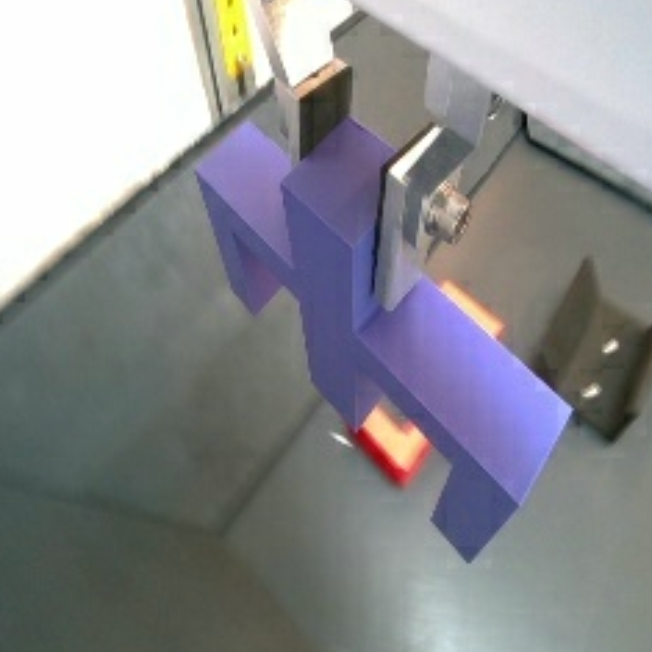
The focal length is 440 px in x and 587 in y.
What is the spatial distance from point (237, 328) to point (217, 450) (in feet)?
0.264

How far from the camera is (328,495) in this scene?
0.386 metres

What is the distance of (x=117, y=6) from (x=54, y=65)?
0.065 meters

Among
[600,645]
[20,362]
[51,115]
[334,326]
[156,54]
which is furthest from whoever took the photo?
[156,54]

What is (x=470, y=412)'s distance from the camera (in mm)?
145

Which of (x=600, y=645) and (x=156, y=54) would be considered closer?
(x=600, y=645)

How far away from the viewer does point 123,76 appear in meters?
0.397

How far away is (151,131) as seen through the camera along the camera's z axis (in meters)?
0.439

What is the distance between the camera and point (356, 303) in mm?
152

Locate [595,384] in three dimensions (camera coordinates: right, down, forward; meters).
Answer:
(0.263, 0.043, 0.420)

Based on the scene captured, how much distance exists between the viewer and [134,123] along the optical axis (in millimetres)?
423

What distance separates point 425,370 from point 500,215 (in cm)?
44.3

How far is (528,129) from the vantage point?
59.5 cm

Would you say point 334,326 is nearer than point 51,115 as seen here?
Yes

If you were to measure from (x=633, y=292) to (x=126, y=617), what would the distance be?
0.537 meters

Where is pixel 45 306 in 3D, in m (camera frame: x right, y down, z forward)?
(-0.203, -0.010, 0.313)

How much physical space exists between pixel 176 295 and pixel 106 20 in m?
0.188

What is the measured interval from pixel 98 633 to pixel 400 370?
0.222 meters

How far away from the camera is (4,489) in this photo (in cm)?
28.7

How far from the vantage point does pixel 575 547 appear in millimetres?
358

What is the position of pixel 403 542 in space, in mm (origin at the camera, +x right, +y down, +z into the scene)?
(66, 137, 366)

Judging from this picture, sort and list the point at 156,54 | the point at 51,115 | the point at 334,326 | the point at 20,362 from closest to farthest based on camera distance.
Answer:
1. the point at 334,326
2. the point at 20,362
3. the point at 51,115
4. the point at 156,54

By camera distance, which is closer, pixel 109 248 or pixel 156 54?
pixel 109 248
